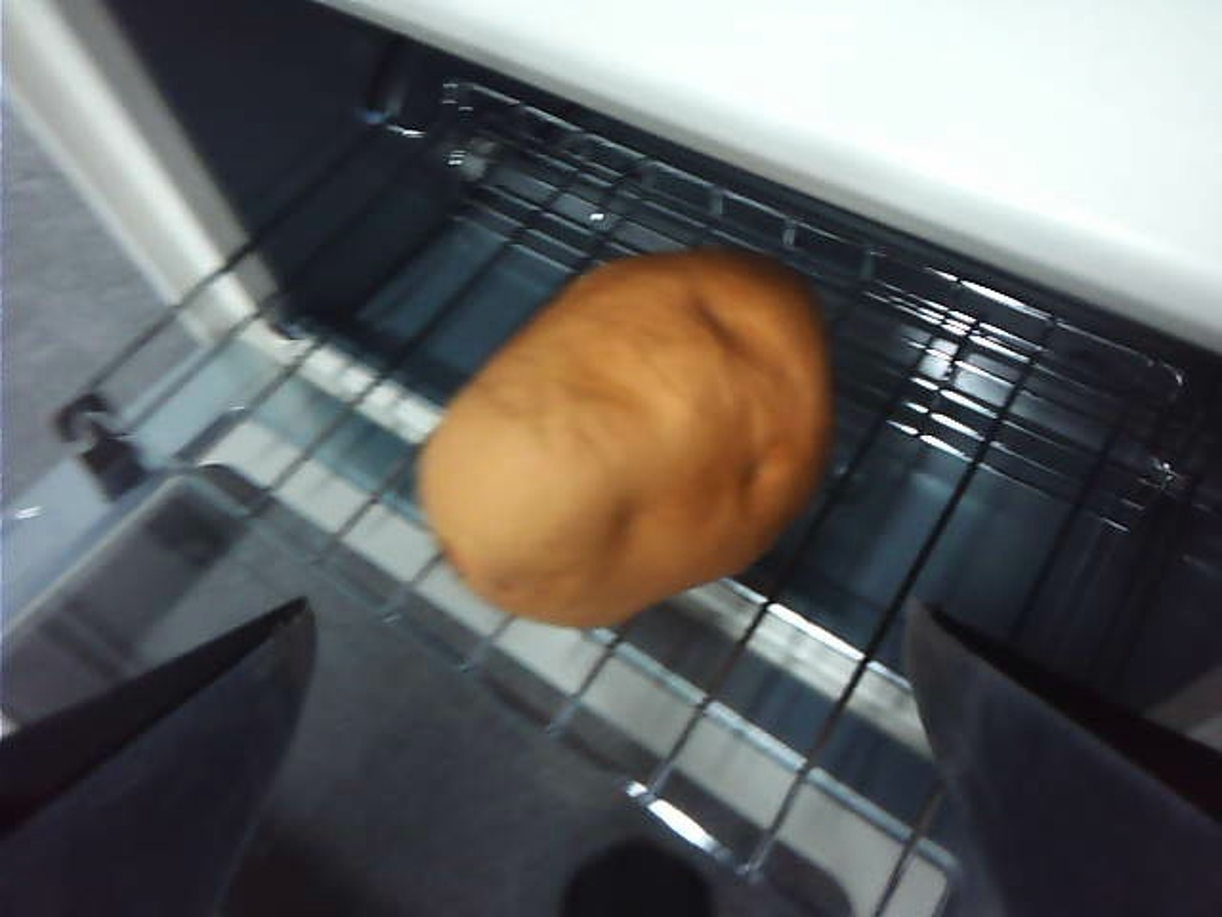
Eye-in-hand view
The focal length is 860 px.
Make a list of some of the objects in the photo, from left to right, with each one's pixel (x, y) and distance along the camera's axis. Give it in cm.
1. white toaster oven: [338, 216]; 27.1 cm
2. brown potato: [661, 423]; 14.3 cm

